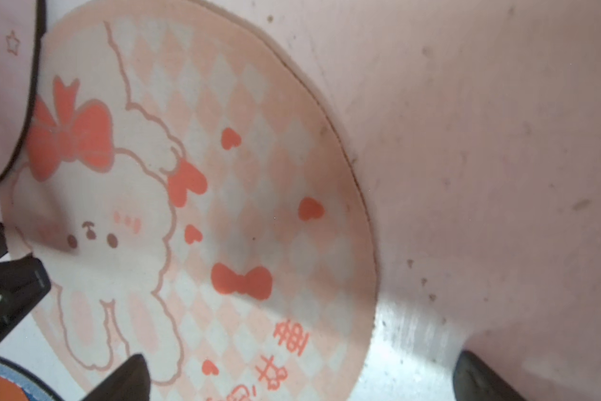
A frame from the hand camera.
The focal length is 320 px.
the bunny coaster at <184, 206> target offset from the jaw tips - left by 4.8 centimeters / up by 2.7 centimeters / forward by 4.5 centimeters
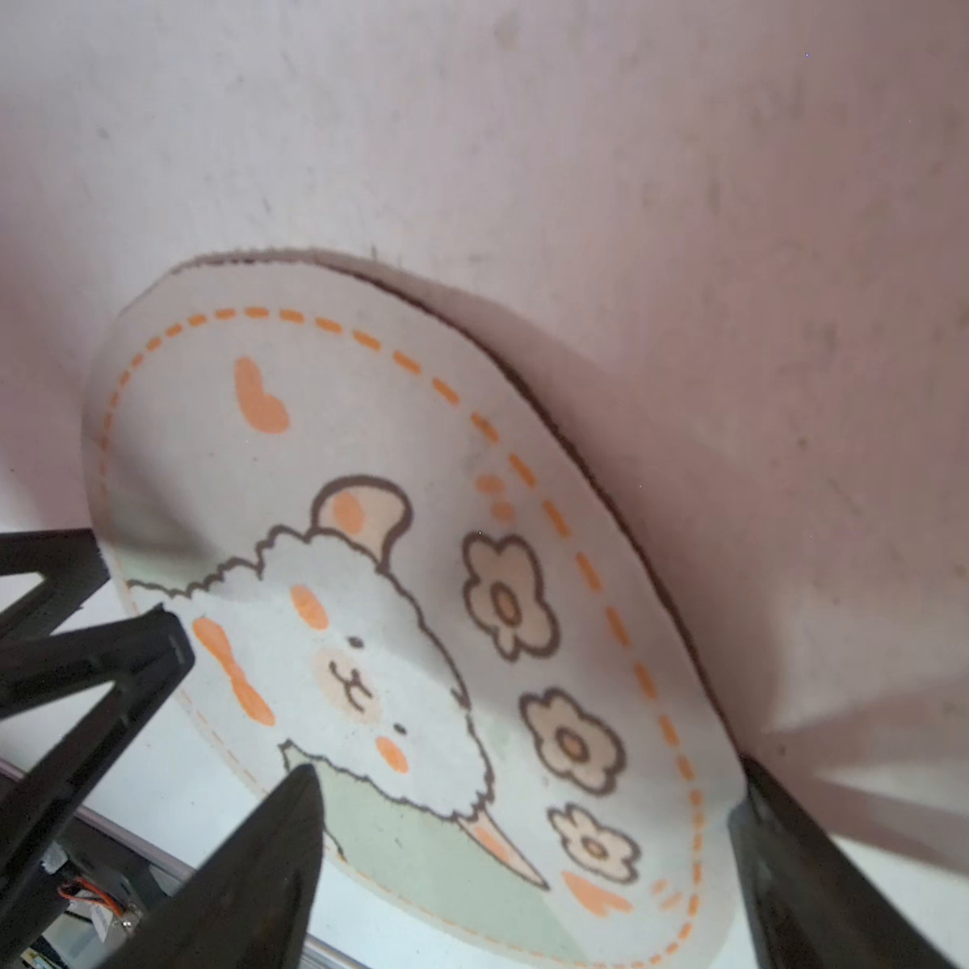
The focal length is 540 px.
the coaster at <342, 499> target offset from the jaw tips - left by 3.9 centimeters / up by 3.8 centimeters / forward by 3.1 centimeters
